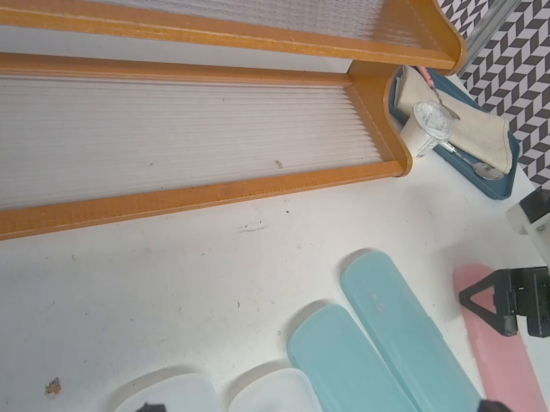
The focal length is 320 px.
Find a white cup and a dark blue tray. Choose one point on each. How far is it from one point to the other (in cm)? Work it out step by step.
White cup: pixel (428, 129), depth ≈ 49.0 cm
Dark blue tray: pixel (498, 189), depth ≈ 58.6 cm
Difference across the image ≈ 17.8 cm
Depth difference = 58.6 − 49.0 = 9.6 cm
Distance = √(difference across the image² + depth difference²) = √(17.8² + 9.6²) = 20.2 cm
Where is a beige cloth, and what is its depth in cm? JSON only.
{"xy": [479, 133], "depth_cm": 62.5}
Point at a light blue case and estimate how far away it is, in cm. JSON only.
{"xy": [401, 328], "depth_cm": 35.6}
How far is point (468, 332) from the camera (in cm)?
41.3
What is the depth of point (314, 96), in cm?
48.7
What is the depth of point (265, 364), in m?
0.300
